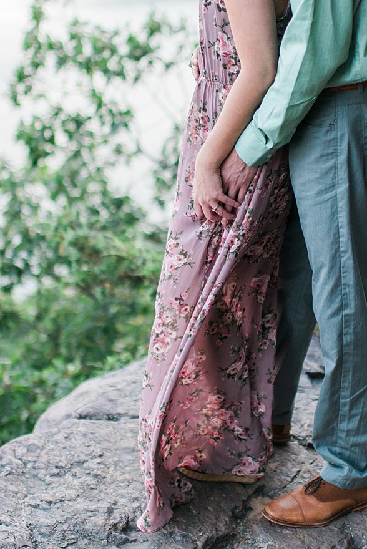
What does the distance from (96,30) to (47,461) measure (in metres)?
2.92

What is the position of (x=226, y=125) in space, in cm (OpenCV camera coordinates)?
(10, -34, 180)

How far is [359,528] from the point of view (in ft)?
7.05

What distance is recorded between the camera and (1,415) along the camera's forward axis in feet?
13.4

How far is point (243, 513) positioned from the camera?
2.20 m

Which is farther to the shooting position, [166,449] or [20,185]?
[20,185]

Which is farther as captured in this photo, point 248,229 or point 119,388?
point 119,388

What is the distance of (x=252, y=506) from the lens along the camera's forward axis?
2.23 m

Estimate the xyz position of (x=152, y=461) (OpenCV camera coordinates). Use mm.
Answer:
(-75, 464, 2035)

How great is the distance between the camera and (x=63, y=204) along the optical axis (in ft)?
15.6

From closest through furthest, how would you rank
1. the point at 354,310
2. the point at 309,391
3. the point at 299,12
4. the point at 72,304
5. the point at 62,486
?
the point at 299,12, the point at 354,310, the point at 62,486, the point at 309,391, the point at 72,304

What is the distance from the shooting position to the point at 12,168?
4701mm

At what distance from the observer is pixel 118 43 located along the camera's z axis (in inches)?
180

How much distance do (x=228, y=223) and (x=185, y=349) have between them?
0.33 m

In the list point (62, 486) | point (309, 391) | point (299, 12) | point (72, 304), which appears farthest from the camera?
point (72, 304)

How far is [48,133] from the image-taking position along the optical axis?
15.0 ft

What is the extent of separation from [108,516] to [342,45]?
4.43 feet

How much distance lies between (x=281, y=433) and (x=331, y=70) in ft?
4.04

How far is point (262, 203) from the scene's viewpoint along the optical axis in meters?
1.92

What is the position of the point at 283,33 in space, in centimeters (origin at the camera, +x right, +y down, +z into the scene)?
(23, -56, 179)

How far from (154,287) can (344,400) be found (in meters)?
2.53

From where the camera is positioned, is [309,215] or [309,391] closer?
[309,215]

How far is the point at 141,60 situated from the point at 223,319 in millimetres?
2970
